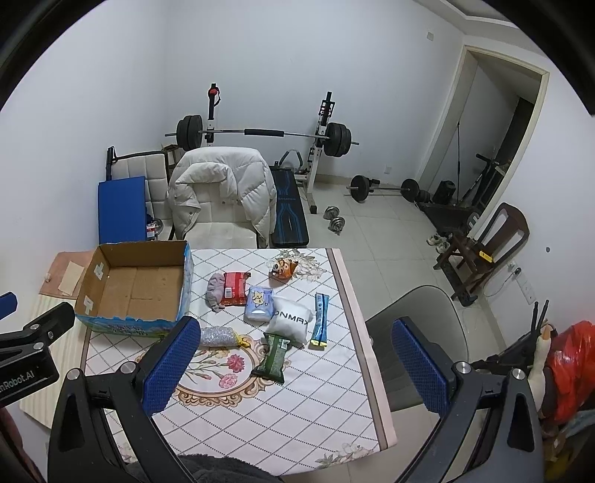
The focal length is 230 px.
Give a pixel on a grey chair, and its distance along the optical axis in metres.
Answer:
[434,314], 0.648 metres

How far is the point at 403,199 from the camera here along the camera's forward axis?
8.663 feet

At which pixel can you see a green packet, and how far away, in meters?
(273,359), 0.535 meters

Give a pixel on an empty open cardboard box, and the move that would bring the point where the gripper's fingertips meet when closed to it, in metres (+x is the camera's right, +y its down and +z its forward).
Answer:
[134,286], offset (-0.526, 0.077, 0.467)

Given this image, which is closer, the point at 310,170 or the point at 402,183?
the point at 310,170

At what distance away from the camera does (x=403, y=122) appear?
197.5 centimetres

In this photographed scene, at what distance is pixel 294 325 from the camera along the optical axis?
58.4cm

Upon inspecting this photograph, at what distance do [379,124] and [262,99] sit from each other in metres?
1.191

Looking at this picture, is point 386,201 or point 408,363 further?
point 386,201

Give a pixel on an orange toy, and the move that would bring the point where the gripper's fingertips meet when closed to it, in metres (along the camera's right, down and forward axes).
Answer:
(283, 268), offset (-0.044, 0.017, 0.577)

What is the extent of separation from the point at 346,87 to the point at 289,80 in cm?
53.0

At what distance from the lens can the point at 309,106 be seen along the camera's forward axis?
1.836 metres

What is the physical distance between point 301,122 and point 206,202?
133.9 centimetres

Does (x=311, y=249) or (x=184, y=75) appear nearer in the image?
(x=311, y=249)

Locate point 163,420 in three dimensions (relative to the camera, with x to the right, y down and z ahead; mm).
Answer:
(-326, 410, 371)

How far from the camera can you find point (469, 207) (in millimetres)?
2473

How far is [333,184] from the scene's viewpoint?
2.553 meters

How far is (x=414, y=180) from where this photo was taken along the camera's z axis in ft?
8.366

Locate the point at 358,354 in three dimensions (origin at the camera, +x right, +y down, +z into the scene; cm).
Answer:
(17.1, 28.9, 58.3)

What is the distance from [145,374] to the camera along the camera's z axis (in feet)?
0.209

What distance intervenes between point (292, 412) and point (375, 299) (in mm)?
1253

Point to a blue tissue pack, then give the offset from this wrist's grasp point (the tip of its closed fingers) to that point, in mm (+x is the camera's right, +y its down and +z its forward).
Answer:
(259, 304), offset (-108, 112, 500)

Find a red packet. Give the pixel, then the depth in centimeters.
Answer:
(234, 288), 64.8 centimeters
